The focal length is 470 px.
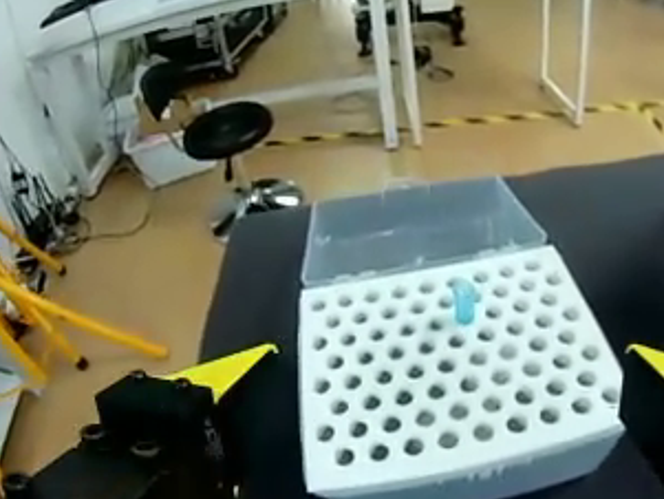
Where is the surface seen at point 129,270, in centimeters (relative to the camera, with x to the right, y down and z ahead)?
(-76.4, 9.8, 164.0)

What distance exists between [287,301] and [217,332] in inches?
2.11

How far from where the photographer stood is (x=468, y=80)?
7.396 feet

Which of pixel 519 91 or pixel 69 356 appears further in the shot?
pixel 519 91

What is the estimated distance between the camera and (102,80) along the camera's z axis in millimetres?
2391

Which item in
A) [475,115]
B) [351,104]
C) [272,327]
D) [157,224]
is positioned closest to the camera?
[272,327]

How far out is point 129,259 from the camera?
5.538 ft

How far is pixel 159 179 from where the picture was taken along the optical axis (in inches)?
78.73

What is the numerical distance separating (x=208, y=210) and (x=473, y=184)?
63.63 inches

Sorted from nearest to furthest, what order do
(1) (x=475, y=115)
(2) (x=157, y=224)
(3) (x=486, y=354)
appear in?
(3) (x=486, y=354), (2) (x=157, y=224), (1) (x=475, y=115)

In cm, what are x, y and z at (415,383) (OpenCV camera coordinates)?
(3.1, 5.4, 18.1)

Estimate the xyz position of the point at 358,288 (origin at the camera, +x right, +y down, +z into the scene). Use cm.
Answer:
(1.2, 1.8, 22.4)

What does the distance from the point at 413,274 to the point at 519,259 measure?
0.053m

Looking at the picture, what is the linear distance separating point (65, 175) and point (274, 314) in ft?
7.558

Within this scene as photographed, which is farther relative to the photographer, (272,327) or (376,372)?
(272,327)

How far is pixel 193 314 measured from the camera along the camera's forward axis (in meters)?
1.427

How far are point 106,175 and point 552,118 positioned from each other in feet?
7.222

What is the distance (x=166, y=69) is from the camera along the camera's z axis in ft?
4.721

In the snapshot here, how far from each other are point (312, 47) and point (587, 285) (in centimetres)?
316.3

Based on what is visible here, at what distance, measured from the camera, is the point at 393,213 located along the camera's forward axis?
1.065 ft

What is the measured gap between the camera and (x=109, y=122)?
2.211 m

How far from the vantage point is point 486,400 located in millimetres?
170
